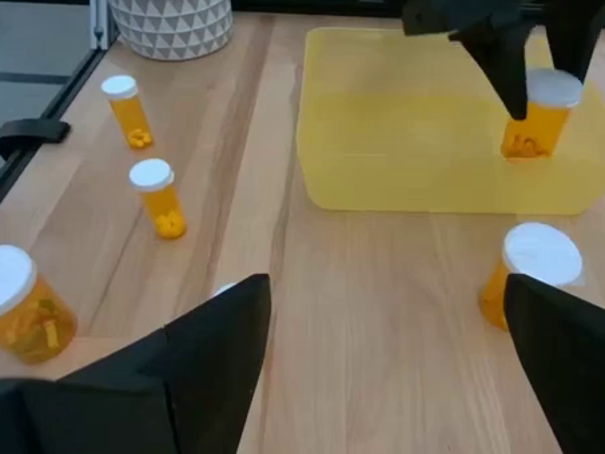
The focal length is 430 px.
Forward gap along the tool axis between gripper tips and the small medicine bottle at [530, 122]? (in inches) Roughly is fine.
9 in
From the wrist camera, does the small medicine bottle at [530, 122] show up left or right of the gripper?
right
